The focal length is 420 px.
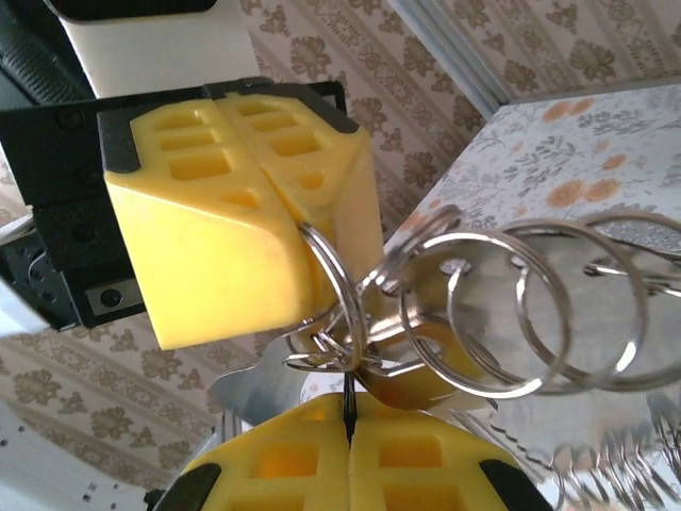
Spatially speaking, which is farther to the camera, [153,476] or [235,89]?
[153,476]

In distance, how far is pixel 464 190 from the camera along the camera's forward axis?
0.631 metres

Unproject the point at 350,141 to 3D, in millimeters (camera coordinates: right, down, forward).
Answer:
(1, -22, 82)

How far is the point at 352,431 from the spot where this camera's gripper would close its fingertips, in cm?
2.1

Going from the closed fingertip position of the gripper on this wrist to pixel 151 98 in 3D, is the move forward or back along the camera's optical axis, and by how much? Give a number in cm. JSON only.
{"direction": "forward", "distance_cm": 1.9}

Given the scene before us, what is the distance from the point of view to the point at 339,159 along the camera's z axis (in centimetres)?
7.6

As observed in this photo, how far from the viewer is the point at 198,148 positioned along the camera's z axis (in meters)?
0.078

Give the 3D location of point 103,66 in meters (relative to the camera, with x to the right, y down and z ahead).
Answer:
(-0.064, -0.050, 0.109)

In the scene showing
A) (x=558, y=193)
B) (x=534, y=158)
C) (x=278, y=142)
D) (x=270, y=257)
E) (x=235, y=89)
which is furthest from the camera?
(x=534, y=158)

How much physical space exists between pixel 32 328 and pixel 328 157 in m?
0.229

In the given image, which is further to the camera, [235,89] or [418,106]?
[418,106]

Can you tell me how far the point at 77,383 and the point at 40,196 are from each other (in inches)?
29.26

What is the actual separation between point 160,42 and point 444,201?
58.1cm

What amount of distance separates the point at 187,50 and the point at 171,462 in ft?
2.816

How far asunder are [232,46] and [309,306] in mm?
95

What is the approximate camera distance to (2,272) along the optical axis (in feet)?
0.659

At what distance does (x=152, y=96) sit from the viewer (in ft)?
0.369

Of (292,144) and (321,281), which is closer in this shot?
(321,281)

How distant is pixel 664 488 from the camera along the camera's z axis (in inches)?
9.35

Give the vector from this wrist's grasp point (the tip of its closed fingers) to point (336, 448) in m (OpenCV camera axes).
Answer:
(-0.002, -0.004, -0.026)

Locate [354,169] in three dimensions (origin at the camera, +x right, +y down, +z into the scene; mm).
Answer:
(2, -15, 75)

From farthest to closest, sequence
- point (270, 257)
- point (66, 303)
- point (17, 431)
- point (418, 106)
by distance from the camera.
point (418, 106) > point (17, 431) > point (66, 303) > point (270, 257)

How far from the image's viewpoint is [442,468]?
63 mm

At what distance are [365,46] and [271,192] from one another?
2.333ft

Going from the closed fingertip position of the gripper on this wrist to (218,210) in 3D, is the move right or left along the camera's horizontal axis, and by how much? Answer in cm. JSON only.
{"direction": "left", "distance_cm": 2.0}

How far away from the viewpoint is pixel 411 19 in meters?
0.689

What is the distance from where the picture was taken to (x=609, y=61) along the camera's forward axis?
0.525 meters
